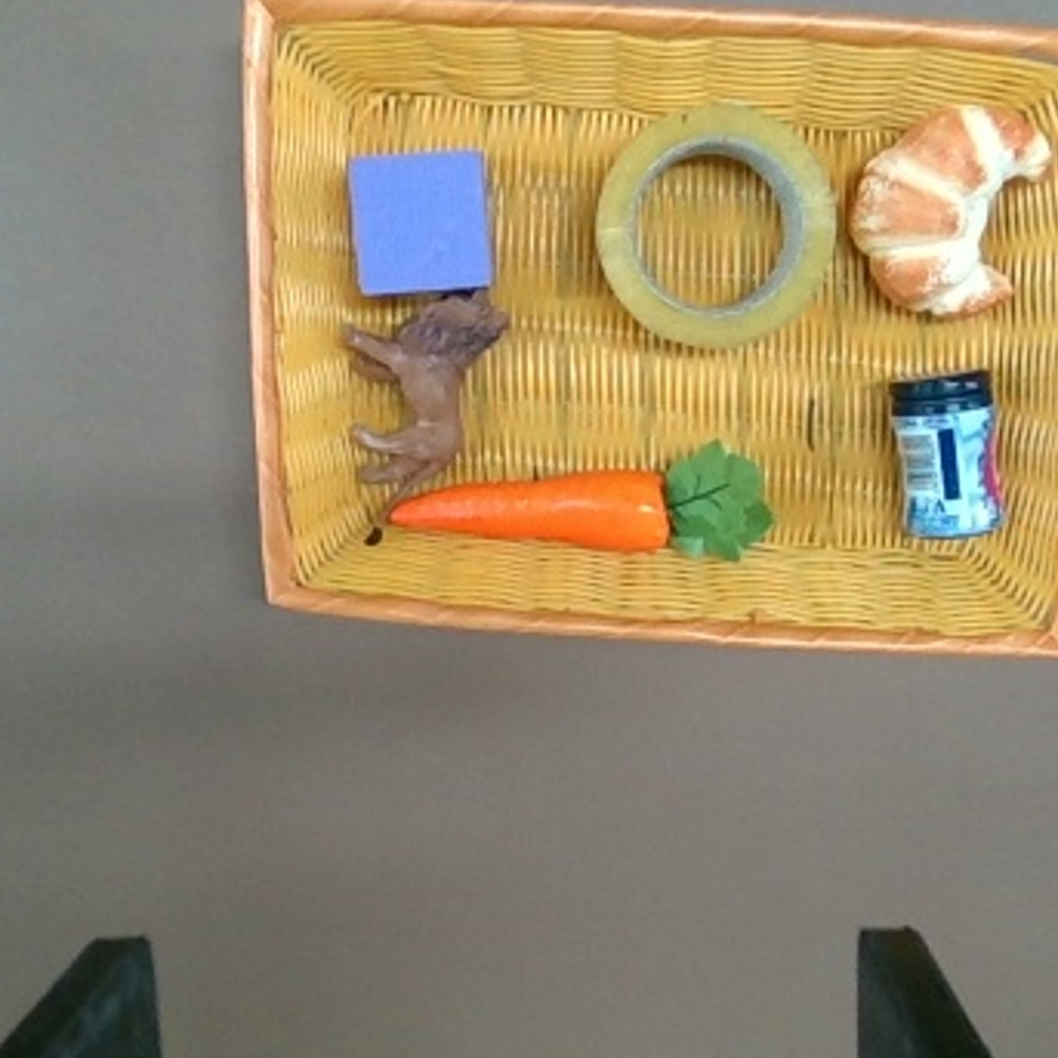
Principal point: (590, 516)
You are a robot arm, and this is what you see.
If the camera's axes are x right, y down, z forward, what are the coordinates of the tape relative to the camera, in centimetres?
(6.1, -17.7, 54.3)
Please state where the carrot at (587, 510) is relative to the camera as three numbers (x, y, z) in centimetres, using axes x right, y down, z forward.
(-0.1, -0.3, 59.5)
